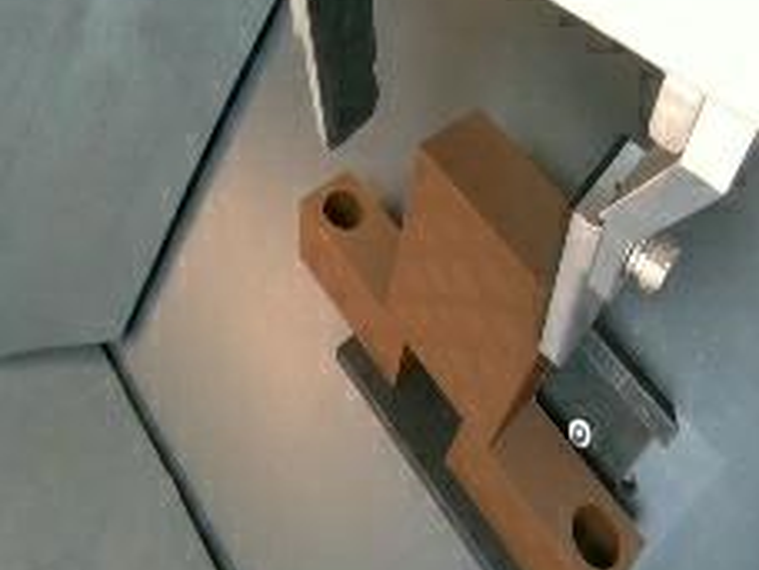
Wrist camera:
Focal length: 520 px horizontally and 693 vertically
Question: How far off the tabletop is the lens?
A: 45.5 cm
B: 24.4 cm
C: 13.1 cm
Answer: B

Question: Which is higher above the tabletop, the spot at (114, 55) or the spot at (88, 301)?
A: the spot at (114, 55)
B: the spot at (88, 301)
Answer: A

